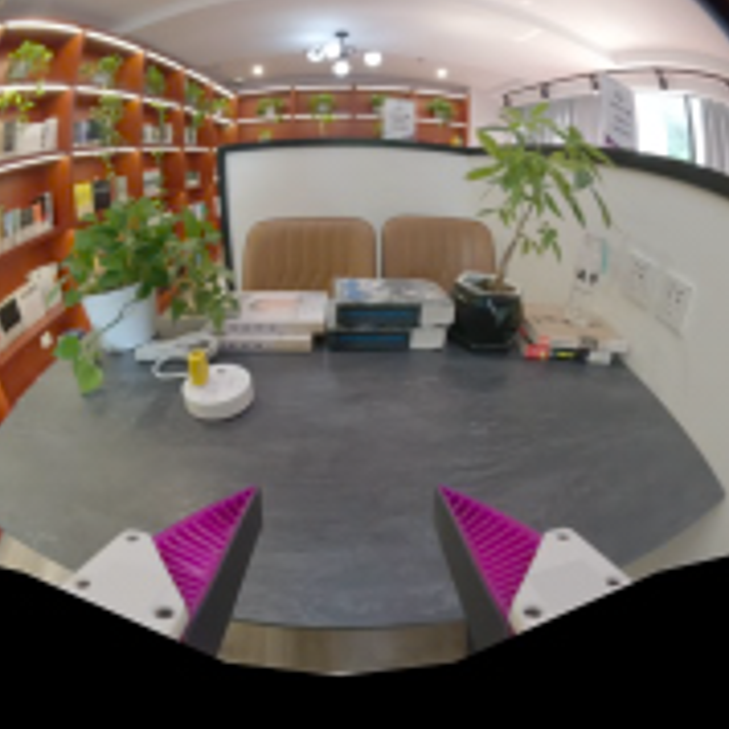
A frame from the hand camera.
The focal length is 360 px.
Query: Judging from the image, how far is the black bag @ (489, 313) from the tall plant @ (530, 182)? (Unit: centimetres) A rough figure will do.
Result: Roughly 25 centimetres
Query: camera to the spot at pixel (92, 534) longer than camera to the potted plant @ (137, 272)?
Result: No
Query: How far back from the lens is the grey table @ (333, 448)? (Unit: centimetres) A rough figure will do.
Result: Roughly 42 centimetres
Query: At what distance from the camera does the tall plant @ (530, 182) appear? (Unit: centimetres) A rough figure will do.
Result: Roughly 51 centimetres
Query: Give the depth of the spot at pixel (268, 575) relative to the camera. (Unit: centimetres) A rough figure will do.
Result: Roughly 27 centimetres
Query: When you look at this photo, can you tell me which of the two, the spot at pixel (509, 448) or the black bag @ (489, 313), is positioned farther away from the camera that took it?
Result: The black bag @ (489, 313)
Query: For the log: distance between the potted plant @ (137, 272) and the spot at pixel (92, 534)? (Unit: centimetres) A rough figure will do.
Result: Roughly 45 centimetres
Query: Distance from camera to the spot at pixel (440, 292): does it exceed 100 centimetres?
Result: No
